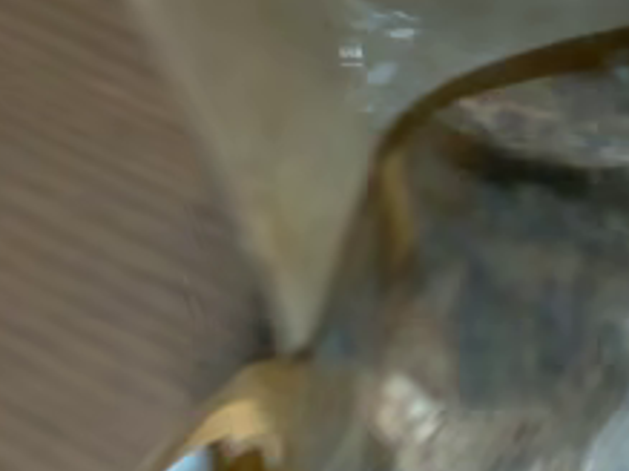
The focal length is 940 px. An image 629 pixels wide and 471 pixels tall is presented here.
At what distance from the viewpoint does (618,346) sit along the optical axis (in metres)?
0.11

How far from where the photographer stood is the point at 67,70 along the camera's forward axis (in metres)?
0.17

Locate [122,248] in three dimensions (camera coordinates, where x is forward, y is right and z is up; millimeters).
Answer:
(171, -34, -3)

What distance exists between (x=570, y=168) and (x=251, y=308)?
0.240 ft

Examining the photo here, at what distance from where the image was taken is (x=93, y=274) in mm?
175

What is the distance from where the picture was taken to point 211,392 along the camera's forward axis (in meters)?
0.17

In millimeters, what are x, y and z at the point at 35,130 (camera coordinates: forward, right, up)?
(172, -50, 19)

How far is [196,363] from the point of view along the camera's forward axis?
17.1 cm

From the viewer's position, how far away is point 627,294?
11.0 cm

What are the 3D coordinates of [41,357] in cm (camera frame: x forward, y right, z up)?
(18.3, -5.3, -2.4)

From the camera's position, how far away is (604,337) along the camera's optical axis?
0.367ft

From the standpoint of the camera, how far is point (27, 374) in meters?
0.19

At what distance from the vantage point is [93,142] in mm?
168
